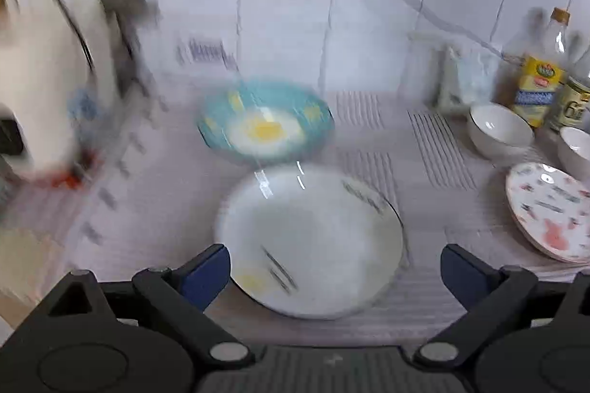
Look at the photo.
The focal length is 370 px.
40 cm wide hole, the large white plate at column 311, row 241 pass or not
yes

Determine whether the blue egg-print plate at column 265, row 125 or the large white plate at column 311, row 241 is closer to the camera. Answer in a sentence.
The large white plate is the nearer one.

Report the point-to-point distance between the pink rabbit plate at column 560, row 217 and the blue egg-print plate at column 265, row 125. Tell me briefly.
Around 47.3 cm.

